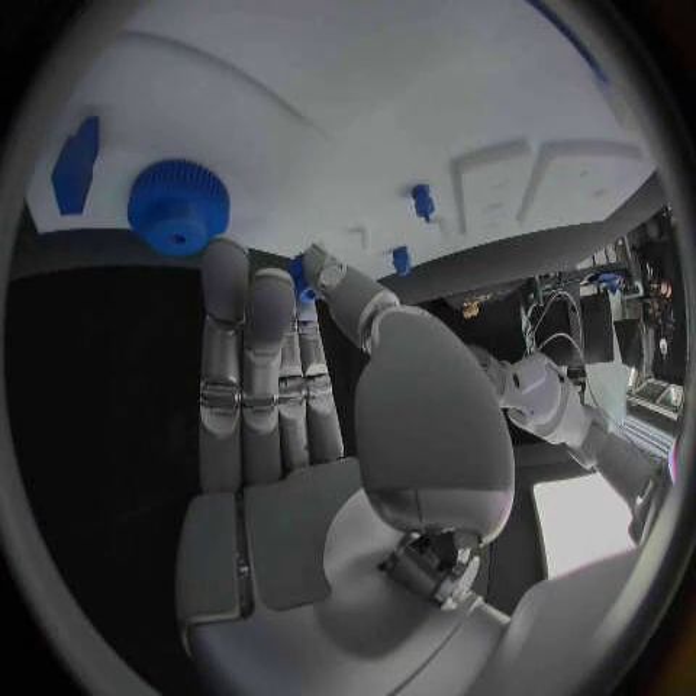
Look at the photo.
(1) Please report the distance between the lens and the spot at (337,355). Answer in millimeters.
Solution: 902 mm
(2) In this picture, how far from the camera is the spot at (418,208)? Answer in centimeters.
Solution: 11.8 cm
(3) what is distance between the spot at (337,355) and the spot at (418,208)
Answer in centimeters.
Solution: 79.6 cm
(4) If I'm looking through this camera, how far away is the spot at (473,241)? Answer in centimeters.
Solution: 19.6 cm
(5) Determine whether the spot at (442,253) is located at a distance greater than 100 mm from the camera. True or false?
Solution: true
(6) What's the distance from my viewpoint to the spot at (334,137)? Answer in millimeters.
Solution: 75 mm
